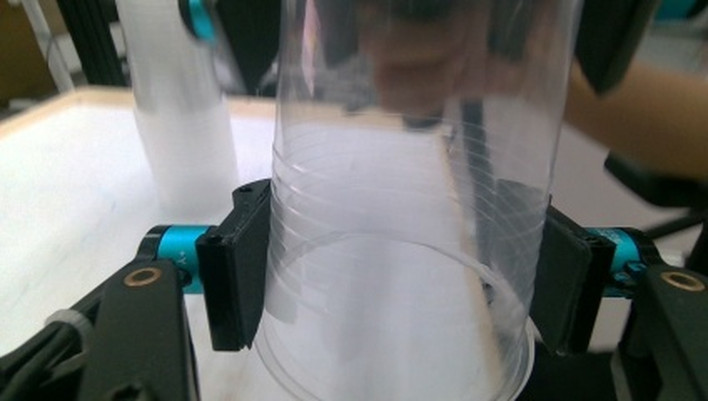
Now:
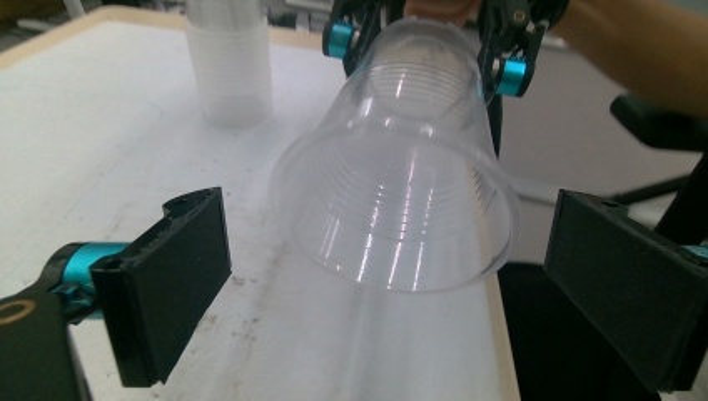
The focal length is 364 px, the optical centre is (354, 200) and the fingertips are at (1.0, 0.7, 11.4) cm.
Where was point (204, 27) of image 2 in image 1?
[155, 112]
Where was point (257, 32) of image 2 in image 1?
[216, 113]
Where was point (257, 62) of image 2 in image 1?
[219, 143]
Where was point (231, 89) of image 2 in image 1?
[191, 173]
